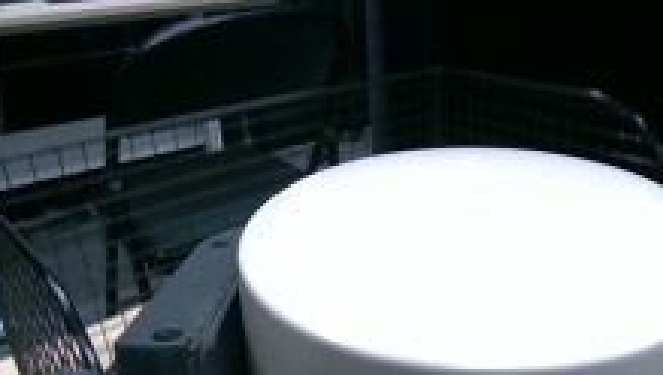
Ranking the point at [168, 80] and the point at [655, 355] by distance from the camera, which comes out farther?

the point at [168, 80]

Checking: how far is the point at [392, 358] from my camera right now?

6.0 centimeters

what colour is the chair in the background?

black or very dark

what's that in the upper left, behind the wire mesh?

it looks like a dark chair with a rounded backrest.

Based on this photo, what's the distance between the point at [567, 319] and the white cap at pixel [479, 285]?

1.0 centimeters

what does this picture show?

a big round white object sits up close next to a dark grey block-like part, with wire mesh and a dark chair behind them.

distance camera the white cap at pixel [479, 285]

6.9 centimeters

